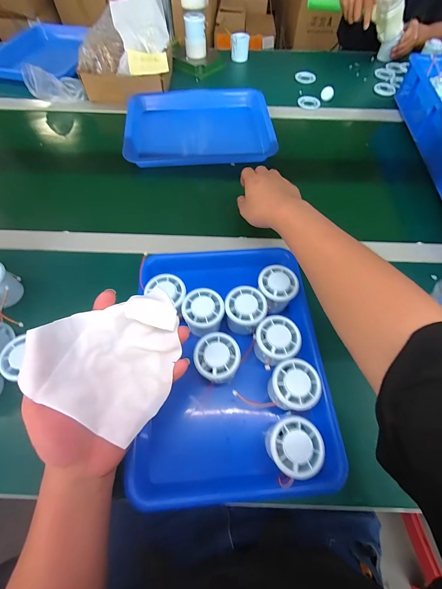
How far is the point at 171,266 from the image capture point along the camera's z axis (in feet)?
1.467

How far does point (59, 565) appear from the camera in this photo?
0.233 m

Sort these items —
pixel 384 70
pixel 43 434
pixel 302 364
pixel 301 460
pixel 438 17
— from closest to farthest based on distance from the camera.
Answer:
pixel 43 434
pixel 301 460
pixel 302 364
pixel 384 70
pixel 438 17

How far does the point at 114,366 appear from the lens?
0.884 feet

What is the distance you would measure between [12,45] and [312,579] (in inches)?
56.61

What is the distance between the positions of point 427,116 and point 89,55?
2.615 feet

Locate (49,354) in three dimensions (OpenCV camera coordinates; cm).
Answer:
(-15.6, 5.4, 24.0)

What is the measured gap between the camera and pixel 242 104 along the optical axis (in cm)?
67.6

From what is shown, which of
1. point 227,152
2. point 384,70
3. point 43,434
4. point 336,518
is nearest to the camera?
point 43,434

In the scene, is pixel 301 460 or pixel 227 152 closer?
pixel 301 460

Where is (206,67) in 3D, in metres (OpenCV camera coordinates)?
(-0.043, -0.649, 0.754)

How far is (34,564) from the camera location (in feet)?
0.762

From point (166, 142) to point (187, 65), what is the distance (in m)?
0.299

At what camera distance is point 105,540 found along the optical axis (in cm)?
25.9

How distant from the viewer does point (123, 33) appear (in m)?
0.639

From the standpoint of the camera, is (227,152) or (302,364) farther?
(227,152)

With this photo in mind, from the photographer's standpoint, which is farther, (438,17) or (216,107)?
(438,17)

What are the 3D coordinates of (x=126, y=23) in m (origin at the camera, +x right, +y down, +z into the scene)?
(-0.231, -0.665, 0.647)

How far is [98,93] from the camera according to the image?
0.679m

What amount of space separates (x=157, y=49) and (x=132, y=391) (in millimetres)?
804

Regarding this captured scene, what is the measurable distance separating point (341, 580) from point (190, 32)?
3.692 feet

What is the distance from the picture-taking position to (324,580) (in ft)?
0.942

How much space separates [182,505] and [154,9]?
1.023 meters
